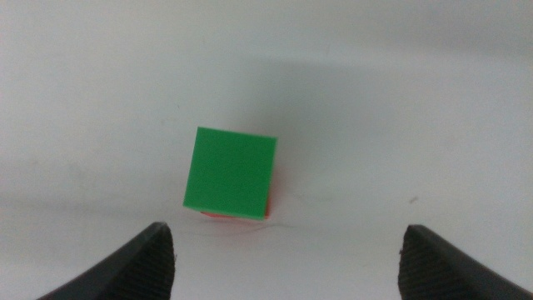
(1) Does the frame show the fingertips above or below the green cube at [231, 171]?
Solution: The fingertips appear below the green cube at [231, 171] in the frame.
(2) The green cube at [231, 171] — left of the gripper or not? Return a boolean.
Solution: True
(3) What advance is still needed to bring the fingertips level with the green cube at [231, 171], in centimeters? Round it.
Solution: For the fingertips to be even with the green cube at [231, 171], the arm must advance 12 cm.
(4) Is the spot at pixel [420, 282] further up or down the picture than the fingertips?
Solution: The spot at pixel [420, 282] is further down in the picture.
